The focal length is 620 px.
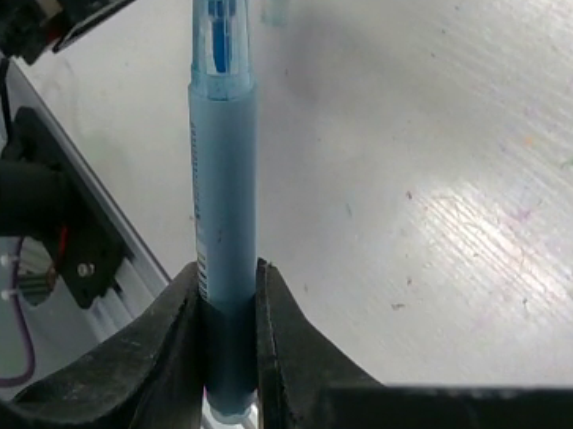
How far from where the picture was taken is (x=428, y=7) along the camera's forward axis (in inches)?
12.07

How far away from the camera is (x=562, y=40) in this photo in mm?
267

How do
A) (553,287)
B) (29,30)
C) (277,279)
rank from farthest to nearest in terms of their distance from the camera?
1. (553,287)
2. (29,30)
3. (277,279)

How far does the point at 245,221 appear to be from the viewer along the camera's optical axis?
10.9 centimetres

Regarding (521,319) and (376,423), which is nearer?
(376,423)

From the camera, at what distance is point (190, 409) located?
0.108 meters

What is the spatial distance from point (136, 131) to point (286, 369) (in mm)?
399

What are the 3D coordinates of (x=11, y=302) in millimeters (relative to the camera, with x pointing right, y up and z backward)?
(-255, -81, -563)

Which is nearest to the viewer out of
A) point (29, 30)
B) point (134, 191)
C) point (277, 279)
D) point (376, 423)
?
point (376, 423)

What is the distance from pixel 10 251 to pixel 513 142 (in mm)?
475

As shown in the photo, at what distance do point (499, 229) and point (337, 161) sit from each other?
0.096 metres

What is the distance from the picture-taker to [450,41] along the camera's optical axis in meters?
0.299

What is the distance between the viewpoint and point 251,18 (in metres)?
0.384

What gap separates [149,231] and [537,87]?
0.920 feet

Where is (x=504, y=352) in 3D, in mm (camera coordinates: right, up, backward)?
(97, -61, -282)

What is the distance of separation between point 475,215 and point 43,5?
0.682ft

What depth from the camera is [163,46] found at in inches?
17.29

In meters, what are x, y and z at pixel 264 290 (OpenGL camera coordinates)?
(-0.004, -0.015, -0.123)

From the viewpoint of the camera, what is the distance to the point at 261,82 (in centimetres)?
37.8

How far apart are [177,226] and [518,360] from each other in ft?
0.782

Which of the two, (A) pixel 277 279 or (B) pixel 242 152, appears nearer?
(B) pixel 242 152

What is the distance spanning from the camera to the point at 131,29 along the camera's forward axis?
18.27 inches
